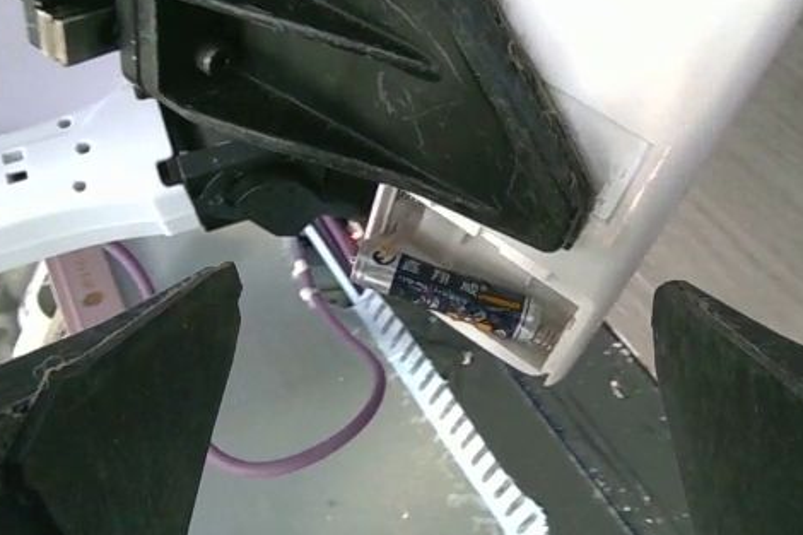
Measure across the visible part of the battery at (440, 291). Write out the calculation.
Actual size: about 4.3 cm
Edges: (355, 262), (539, 325)
Size in the image = sqrt((539 - 355)^2 + (325 - 262)^2) = 194 px
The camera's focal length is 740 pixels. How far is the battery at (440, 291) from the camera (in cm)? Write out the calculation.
Distance = focal length * actual size / size in the image = 740 * 4.3 / 194 = 16.4 cm
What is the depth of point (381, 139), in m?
0.13
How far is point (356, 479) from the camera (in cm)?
47.8
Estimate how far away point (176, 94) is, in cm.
13.5
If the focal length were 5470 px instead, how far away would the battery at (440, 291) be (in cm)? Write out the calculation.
Distance = focal length * actual size / size in the image = 5470 * 4.3 / 194 = 121.2 cm
